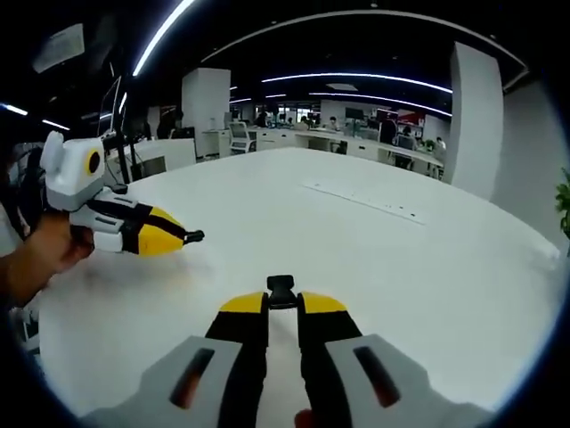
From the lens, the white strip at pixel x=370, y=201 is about 0.409 m away.
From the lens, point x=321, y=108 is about 4.988 m away.
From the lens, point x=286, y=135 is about 2.812 m away.
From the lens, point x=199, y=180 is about 0.490 m away.
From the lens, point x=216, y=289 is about 0.169 m away.
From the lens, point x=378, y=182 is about 0.568 m away.
